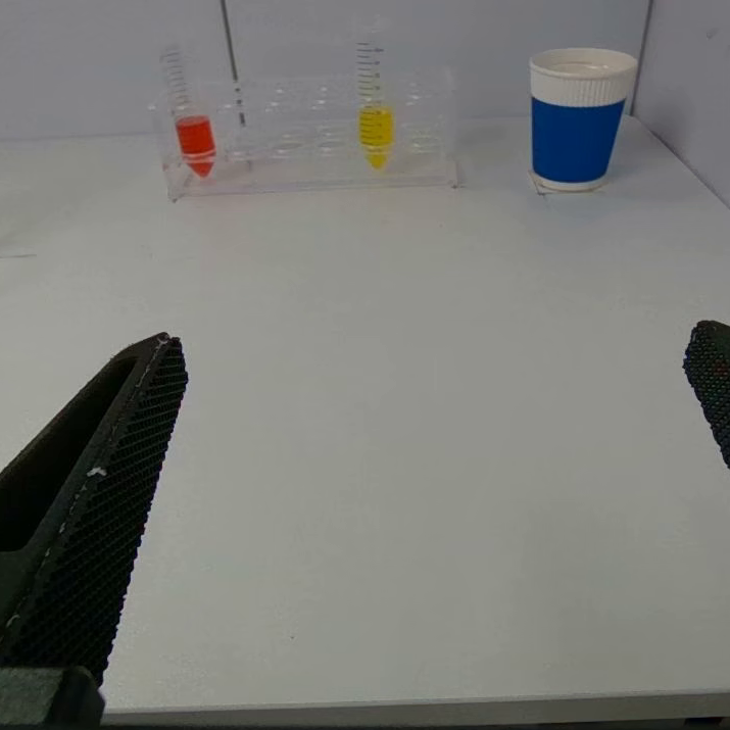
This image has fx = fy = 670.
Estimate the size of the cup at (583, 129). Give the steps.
Physical size ≈ 10.9 cm
Edges: (583, 48), (583, 190)
Apparent size = 190 - 48 = 142 px
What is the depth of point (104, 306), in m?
0.415
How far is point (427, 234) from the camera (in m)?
0.473
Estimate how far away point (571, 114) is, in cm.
48.0
